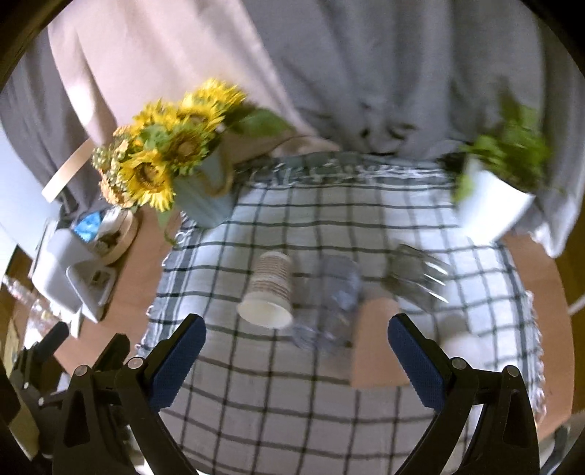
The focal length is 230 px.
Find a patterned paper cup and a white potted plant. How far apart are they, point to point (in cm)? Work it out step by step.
Patterned paper cup: at (265, 306), depth: about 27.2 cm
White potted plant: at (482, 190), depth: about 25.5 cm
Gap in the image plane: about 37.0 cm
Depth gap = 27.2 - 25.5 = 1.7 cm
Straight-line distance = sqrt(gap in the image plane^2 + depth gap^2) = sqrt(37.0^2 + 1.7^2) = 37.0 cm
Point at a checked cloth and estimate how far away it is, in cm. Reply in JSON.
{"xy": [259, 405], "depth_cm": 25.1}
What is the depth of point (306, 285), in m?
0.345
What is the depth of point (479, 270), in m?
0.300
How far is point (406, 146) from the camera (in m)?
0.387
